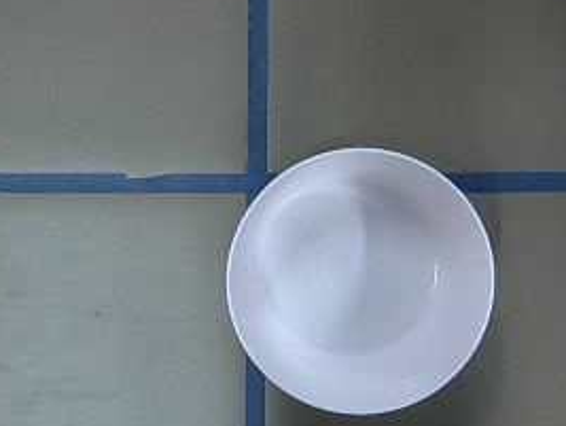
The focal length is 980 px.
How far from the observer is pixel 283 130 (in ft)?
1.581

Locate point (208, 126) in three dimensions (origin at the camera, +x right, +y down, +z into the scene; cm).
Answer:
(-3.6, -4.3, 48.0)

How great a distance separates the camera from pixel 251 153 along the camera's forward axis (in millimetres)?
482

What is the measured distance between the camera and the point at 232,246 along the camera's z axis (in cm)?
44.5

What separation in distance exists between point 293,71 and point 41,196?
139mm

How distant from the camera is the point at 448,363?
45.6cm

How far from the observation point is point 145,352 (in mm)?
488

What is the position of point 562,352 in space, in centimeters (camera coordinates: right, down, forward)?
(13.7, 6.8, 49.7)

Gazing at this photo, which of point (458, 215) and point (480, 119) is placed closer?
point (458, 215)

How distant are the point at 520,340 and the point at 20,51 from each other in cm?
28.4

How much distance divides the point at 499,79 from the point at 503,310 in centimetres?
11.3

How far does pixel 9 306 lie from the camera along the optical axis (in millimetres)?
483

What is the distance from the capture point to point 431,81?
0.483 metres

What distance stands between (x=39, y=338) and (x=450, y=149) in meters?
0.223

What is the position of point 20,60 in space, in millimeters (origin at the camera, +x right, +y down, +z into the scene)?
(-129, -75, 474)

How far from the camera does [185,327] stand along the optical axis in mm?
488

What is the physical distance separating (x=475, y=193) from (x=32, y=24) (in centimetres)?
23.2

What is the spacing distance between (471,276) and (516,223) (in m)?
0.048

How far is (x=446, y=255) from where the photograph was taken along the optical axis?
47.1cm
